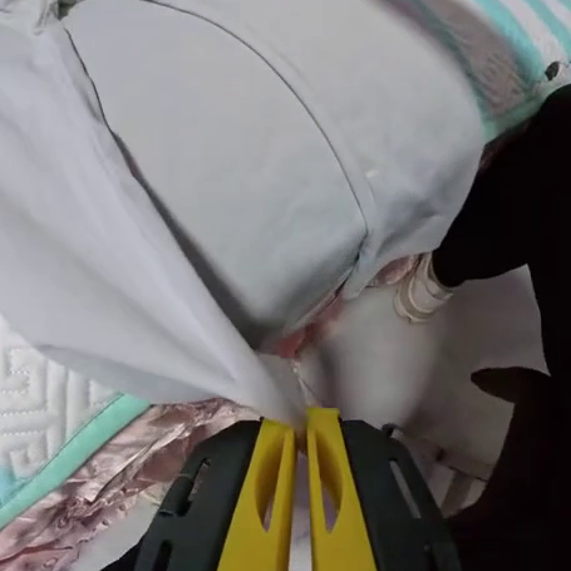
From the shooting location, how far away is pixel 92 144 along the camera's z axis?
16.7cm

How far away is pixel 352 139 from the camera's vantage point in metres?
0.218

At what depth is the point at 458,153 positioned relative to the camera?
261mm

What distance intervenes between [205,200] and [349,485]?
157 millimetres

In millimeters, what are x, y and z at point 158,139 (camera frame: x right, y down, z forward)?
(-65, -79, 180)

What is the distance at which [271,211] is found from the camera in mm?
204

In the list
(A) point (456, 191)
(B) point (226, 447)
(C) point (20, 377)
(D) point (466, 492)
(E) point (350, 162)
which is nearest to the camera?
(B) point (226, 447)

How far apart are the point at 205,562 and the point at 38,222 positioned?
0.174 metres

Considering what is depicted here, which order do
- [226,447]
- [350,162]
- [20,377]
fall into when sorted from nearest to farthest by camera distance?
1. [226,447]
2. [20,377]
3. [350,162]

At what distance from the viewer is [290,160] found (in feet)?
0.673

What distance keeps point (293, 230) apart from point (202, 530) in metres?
0.170

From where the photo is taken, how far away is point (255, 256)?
0.665 ft

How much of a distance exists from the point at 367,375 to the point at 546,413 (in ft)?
1.676

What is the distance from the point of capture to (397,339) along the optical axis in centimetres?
76.2

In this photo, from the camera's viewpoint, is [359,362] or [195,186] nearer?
[195,186]

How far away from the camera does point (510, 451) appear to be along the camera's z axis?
245 millimetres

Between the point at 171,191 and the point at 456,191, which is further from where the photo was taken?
the point at 456,191

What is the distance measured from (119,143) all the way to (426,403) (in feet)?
2.442

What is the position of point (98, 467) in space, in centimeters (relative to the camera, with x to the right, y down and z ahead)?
(-13.0, 11.2, 19.9)

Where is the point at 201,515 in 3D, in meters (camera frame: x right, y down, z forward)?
(-0.021, 0.052, 0.070)

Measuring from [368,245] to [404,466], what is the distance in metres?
0.187

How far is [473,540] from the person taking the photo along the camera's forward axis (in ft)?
0.636

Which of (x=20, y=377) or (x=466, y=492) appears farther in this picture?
(x=466, y=492)
